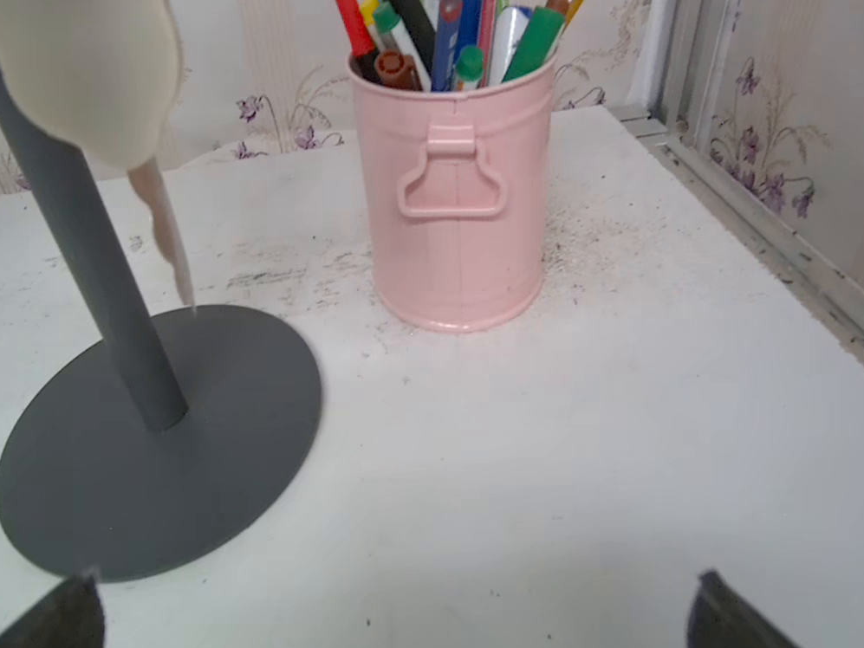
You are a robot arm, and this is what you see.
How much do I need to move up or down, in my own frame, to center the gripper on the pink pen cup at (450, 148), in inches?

up by 1 in

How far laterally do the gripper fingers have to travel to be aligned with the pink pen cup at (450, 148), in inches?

right by 1 in

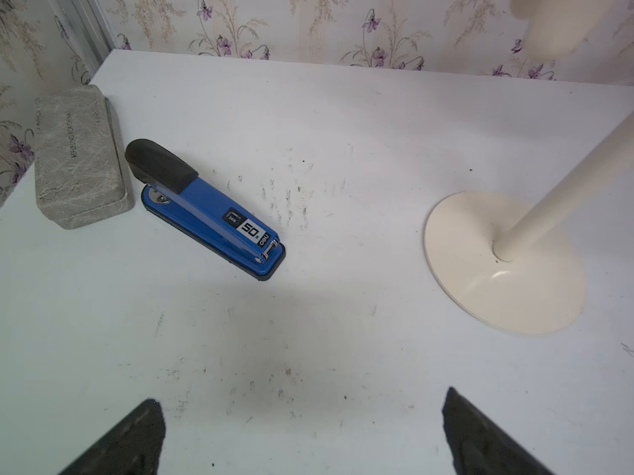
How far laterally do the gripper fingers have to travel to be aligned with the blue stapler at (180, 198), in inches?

left by 4 in

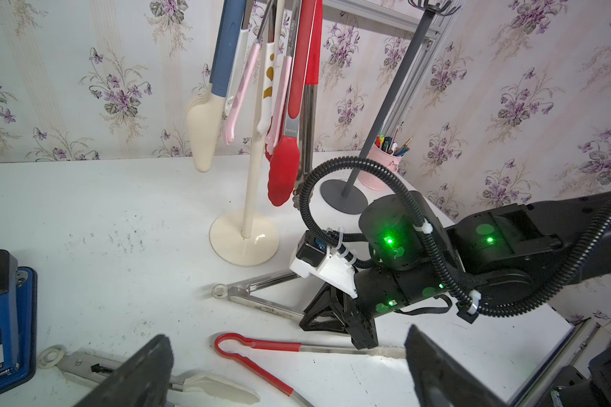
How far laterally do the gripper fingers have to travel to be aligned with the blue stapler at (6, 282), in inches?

left by 13 in

